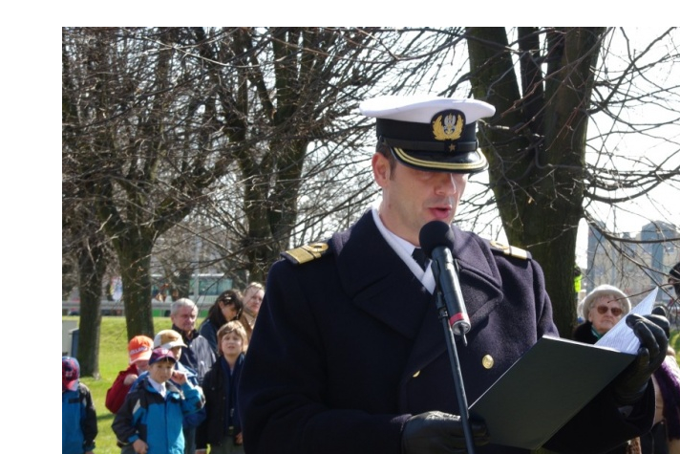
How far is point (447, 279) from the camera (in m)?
2.537
